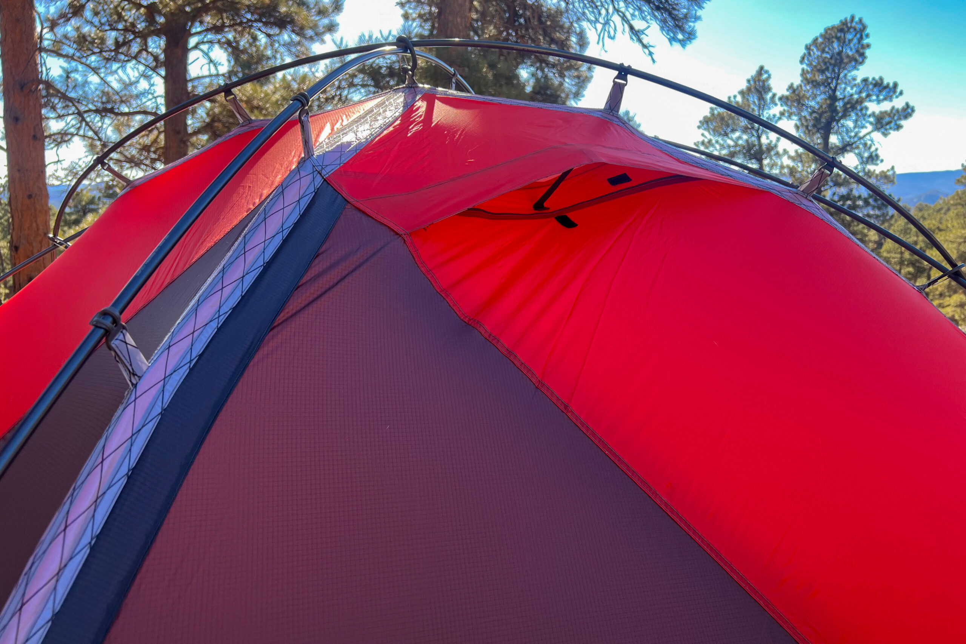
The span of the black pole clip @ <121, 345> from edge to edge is 2.7 cm.
